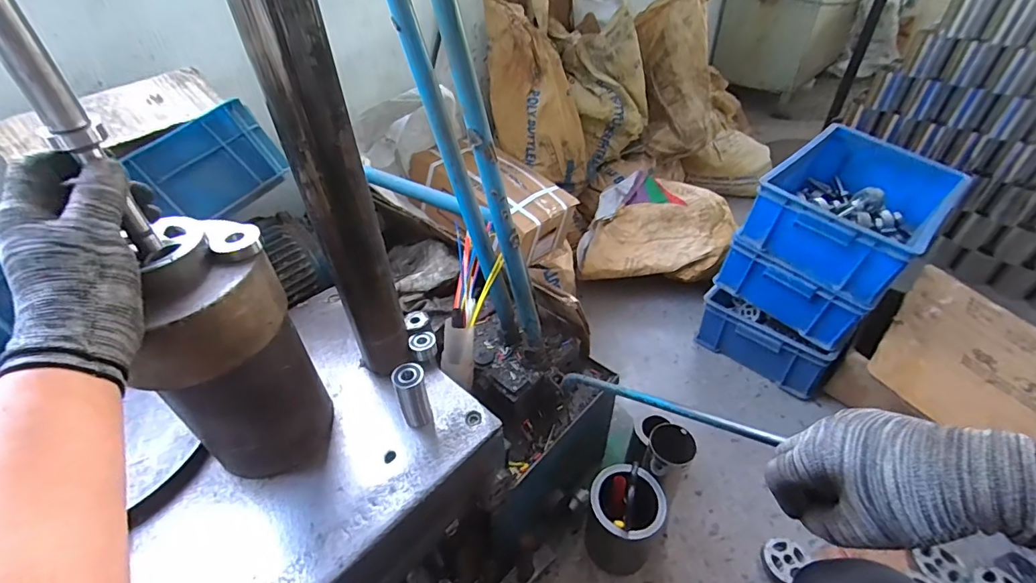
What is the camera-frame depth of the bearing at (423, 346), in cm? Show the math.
Edge pixels: (423, 331), (423, 363)
Real span across the line of sight ≈ 4.3 cm
Span in the image = 363 - 331 = 32 px
Focal length ≈ 470 px
Depth = focal length · real span / span in the image = 470 · 4.3 / 32 = 63.2 cm
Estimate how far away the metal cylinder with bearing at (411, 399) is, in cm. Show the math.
Edge pixels: (404, 363), (418, 429)
Real span across the line of sight ≈ 7.8 cm
Span in the image = √((418 - 404)² + (429 - 363)²) = 67 px
Depth = focal length · real span / span in the image = 470 · 7.8 / 67 = 54.7 cm
